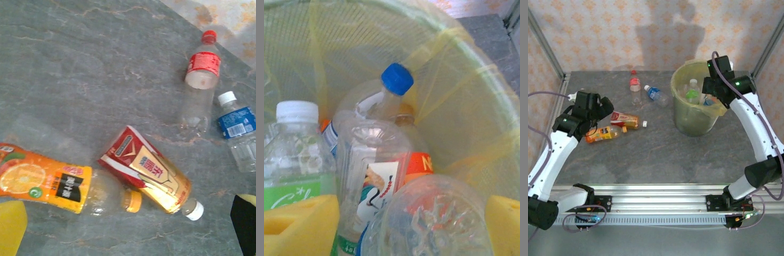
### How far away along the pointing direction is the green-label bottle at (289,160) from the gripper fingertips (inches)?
about 2.4 inches

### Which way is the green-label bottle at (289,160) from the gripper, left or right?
left

